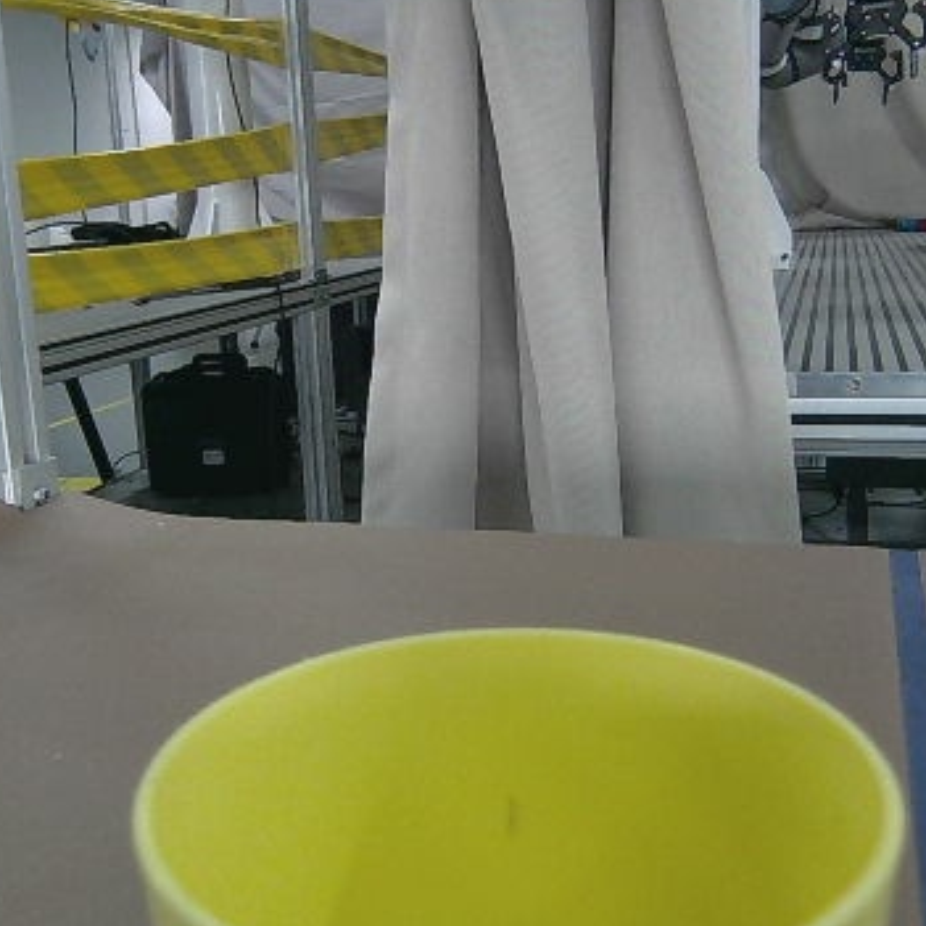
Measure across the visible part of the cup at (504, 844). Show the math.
True size ~ 7.1 cm
Opposite edges: (135, 844), (900, 844)
Size in pixels = 900 - 135 = 765 px
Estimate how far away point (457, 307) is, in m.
1.02
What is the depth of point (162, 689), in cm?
37.3
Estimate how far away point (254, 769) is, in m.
0.14
